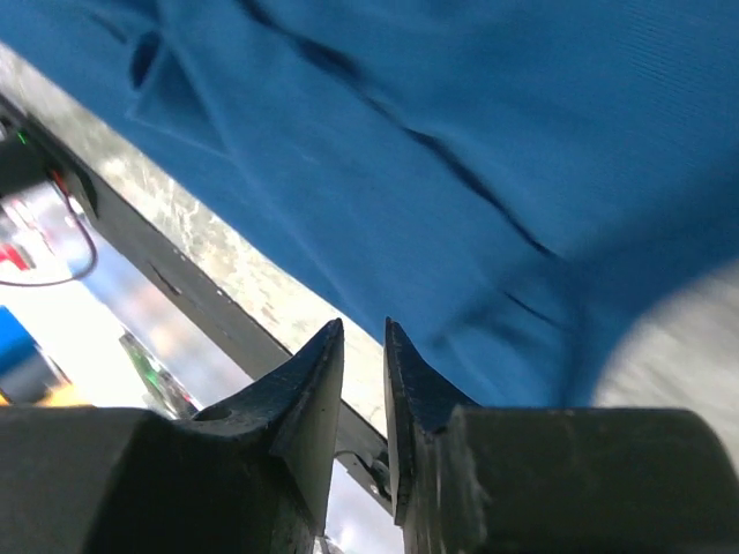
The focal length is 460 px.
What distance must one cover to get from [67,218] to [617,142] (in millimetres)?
769

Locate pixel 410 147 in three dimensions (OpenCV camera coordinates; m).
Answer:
(0.011, -0.044, 0.158)

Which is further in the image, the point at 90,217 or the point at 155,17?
the point at 90,217

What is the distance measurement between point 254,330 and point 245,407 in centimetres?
33.4

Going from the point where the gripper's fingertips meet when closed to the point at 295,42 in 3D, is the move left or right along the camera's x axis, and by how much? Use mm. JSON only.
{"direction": "left", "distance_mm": 25}

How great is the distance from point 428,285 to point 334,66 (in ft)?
0.30

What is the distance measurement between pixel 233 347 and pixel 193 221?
16.0 cm

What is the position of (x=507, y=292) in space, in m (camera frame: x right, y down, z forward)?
(0.047, 0.007, 0.167)

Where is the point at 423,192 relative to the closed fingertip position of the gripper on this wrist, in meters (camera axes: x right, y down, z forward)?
(0.021, -0.049, 0.016)

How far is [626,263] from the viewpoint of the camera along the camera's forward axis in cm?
13.6

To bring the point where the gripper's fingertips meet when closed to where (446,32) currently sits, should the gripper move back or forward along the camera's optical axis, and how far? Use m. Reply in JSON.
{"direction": "back", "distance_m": 0.022}

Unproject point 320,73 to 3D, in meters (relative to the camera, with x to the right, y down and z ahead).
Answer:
(-0.021, -0.073, 0.163)

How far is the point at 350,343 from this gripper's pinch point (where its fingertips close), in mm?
151

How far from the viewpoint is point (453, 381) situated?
221 mm

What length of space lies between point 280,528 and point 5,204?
0.61m

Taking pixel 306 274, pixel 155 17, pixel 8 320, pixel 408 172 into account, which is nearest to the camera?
pixel 408 172

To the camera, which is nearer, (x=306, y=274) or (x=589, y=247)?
(x=589, y=247)

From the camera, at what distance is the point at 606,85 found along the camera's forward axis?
0.11m

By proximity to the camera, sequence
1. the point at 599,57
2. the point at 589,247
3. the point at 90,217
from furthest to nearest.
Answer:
the point at 90,217 > the point at 589,247 > the point at 599,57

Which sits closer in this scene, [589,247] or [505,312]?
[589,247]

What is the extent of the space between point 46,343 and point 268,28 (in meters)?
2.63

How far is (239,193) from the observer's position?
0.27 m

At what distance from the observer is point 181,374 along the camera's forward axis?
0.75m

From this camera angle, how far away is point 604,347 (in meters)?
0.16

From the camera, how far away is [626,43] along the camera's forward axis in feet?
0.34

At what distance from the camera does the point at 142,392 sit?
115.9 cm

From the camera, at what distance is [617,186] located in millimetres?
120
